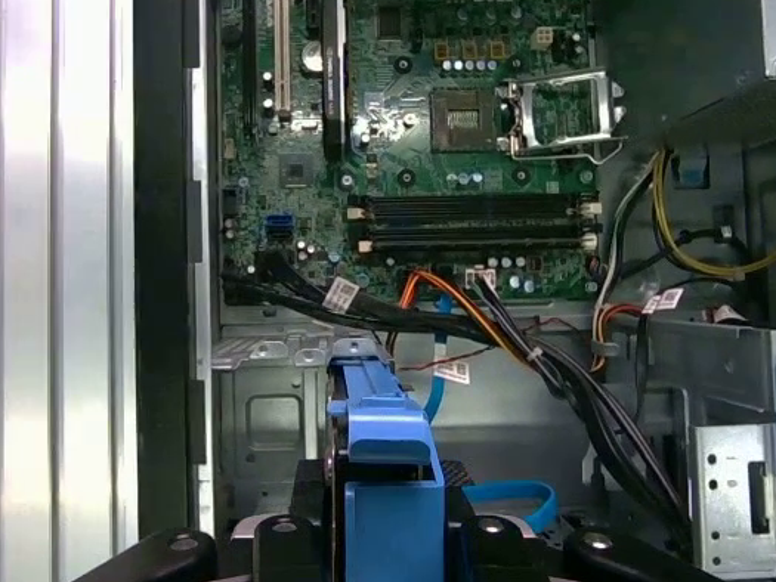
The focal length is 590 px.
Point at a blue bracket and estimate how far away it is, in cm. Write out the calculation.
Location: (393, 517)
Opposite edges: (344, 487), (443, 478)
Size in the image = √((443 − 344)² + (487 − 478)²) = 99 px
Actual size ≈ 2.1 cm
Depth = focal length × actual size / size in the image = 590 × 2.1 / 99 = 12.5 cm
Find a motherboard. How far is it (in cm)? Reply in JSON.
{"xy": [367, 166], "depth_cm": 38.1}
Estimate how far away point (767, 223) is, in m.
0.375
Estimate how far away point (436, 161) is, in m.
0.383
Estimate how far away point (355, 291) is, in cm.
30.3
